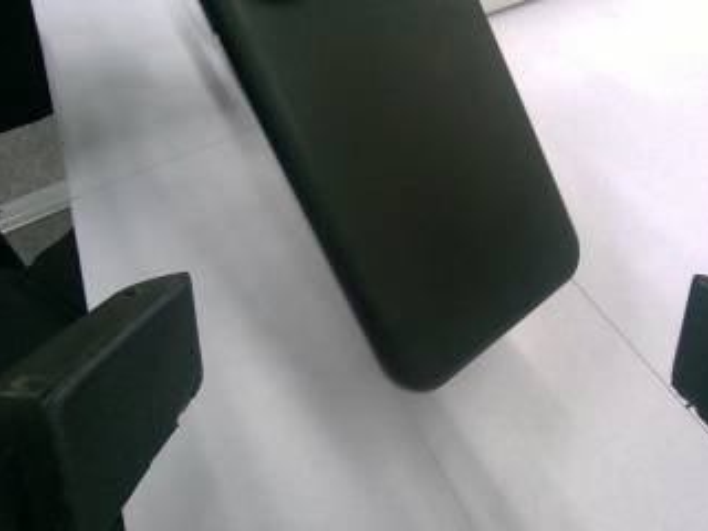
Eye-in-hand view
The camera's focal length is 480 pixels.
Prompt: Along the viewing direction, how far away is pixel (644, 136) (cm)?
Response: ~24.9 centimetres.

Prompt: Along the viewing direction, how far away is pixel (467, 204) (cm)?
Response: ~12.9 centimetres.

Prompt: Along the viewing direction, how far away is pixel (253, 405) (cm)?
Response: ~19.7 centimetres.

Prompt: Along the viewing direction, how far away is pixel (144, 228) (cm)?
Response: ~25.7 centimetres.

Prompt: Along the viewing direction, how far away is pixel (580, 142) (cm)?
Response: ~25.2 centimetres.

